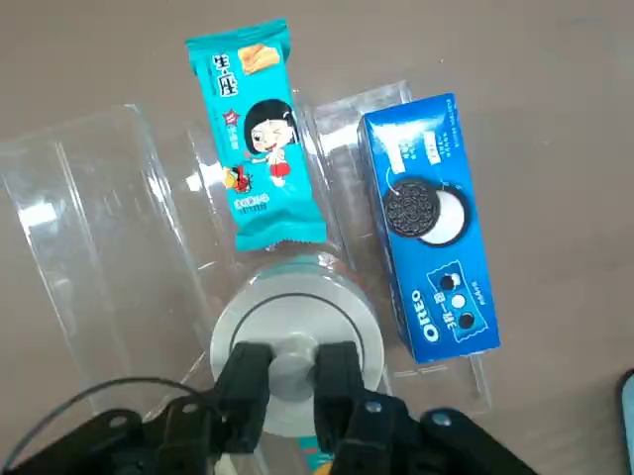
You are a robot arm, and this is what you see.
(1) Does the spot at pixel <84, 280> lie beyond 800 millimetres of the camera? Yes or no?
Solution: No.
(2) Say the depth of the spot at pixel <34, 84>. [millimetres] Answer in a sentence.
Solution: In camera coordinates, the spot at pixel <34, 84> has a depth of 322 millimetres.
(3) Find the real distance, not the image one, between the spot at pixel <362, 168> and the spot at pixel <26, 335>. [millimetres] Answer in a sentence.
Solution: The distance of the spot at pixel <362, 168> from the spot at pixel <26, 335> is about 338 millimetres.
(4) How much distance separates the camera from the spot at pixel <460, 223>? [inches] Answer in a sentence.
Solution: Relative to the camera, the spot at pixel <460, 223> sits at a depth of 10 inches.
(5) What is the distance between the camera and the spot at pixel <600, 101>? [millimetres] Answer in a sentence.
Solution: The spot at pixel <600, 101> has a depth from the camera of 328 millimetres.
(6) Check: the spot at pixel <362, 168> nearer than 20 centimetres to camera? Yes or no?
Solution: No.
